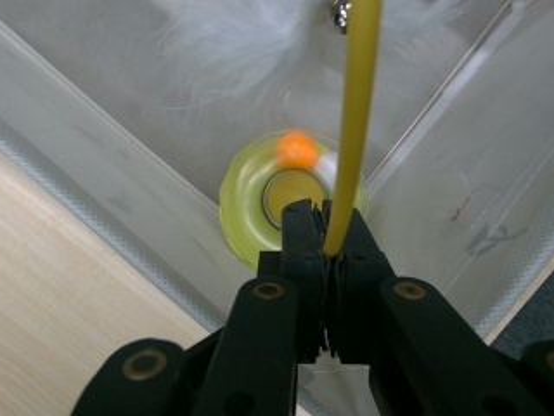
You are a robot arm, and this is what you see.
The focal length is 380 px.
the surface at column 450, row 77 depth estimate: 28.6 cm
spatial distance the surface at column 423, row 295 to the surface at column 315, row 221: 4.5 cm
camera range to the surface at column 315, row 221: 11.1 cm
